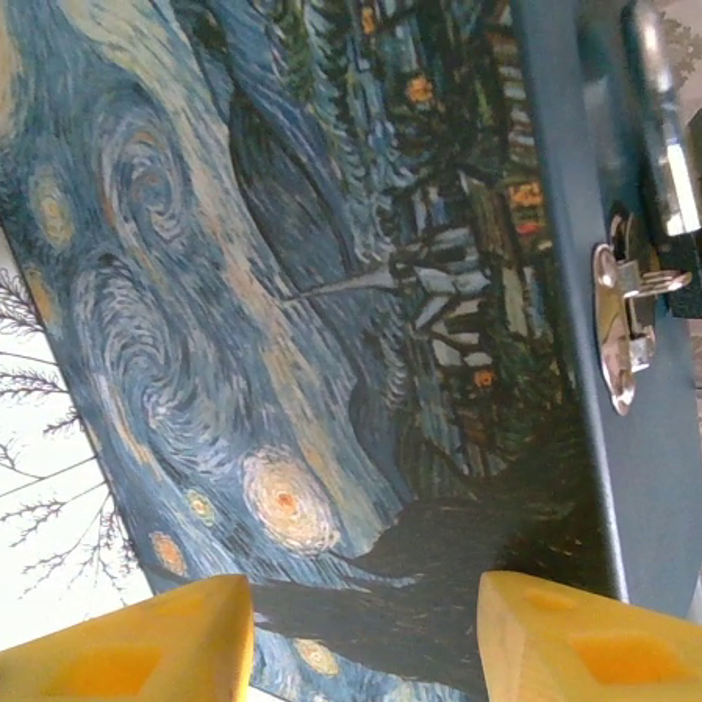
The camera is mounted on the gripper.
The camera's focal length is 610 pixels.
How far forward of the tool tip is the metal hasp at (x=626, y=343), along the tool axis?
0.7cm.
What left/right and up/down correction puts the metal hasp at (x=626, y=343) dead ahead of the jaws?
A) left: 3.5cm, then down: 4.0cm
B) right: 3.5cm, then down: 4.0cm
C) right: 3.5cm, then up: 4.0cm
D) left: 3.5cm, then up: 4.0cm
C) right: 3.5cm, then up: 4.0cm
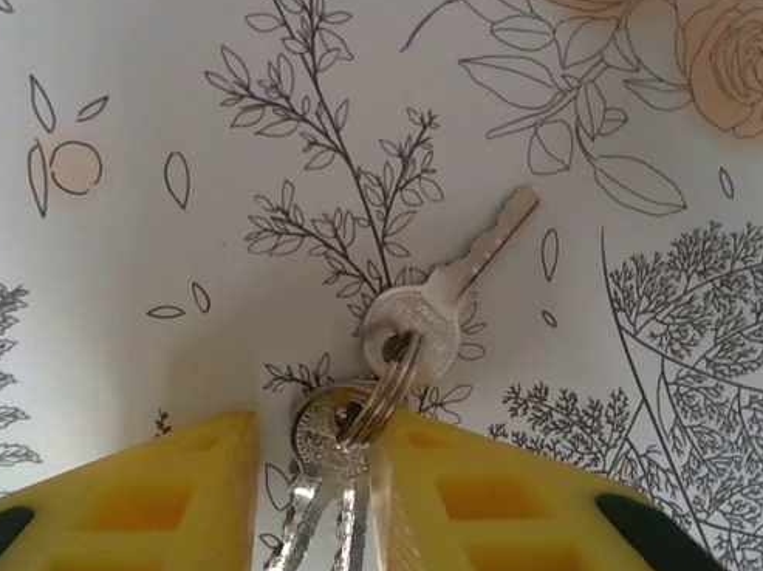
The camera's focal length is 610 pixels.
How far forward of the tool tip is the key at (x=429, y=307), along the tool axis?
1.3cm.
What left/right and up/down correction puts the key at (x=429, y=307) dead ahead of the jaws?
Right: 1.9cm, then up: 1.5cm.
